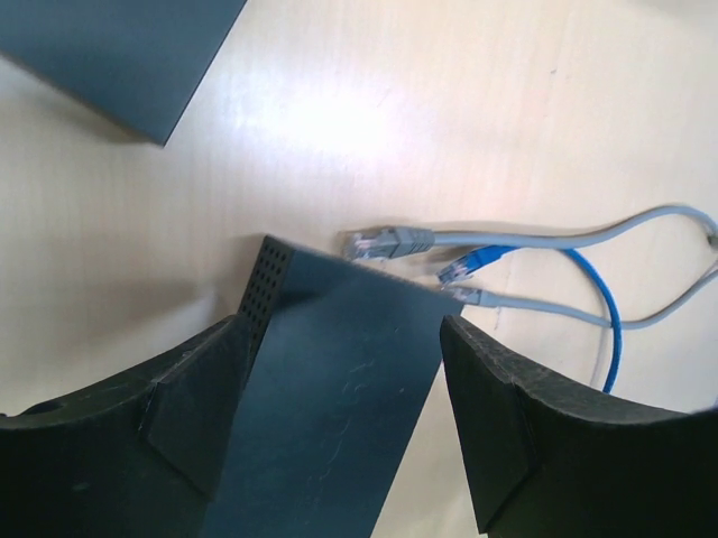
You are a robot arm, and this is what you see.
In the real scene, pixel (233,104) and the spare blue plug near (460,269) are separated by 12 centimeters, point to point.
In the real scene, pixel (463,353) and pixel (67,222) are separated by 12 centimeters, point to point.
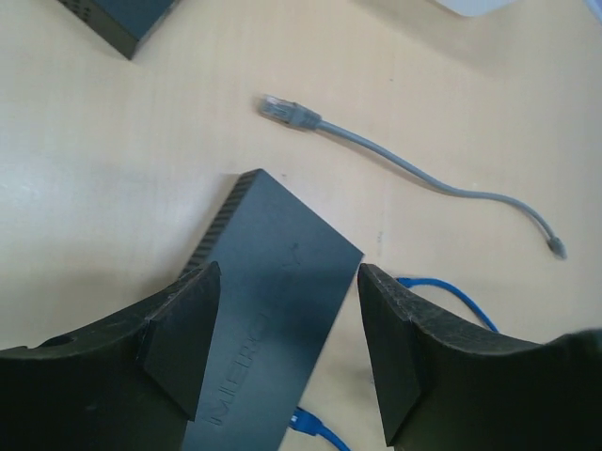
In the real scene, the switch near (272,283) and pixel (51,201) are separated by 12 centimeters, point to point.
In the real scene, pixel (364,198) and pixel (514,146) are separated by 27 centimeters, point to point.
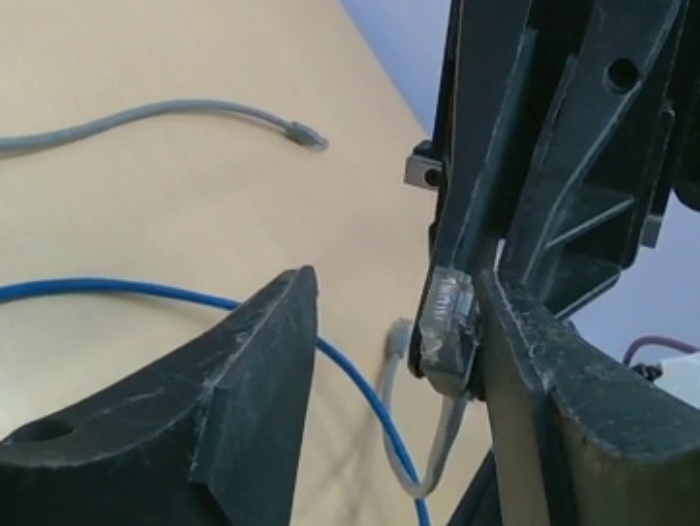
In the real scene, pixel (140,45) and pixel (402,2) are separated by 40 centimeters, point to point.
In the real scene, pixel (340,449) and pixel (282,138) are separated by 25 centimeters, point to point.
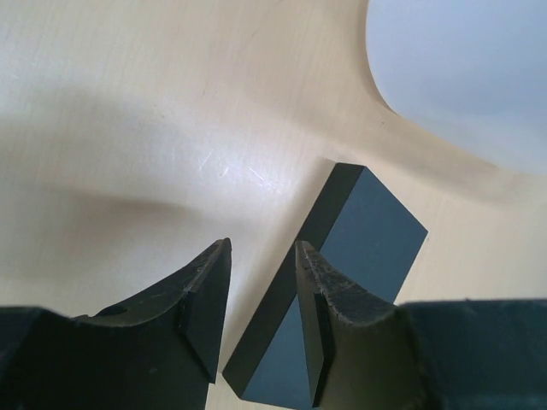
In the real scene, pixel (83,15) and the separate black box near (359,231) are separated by 18 centimeters, point to point.
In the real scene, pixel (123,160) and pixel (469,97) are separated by 18 centimeters, point to point.
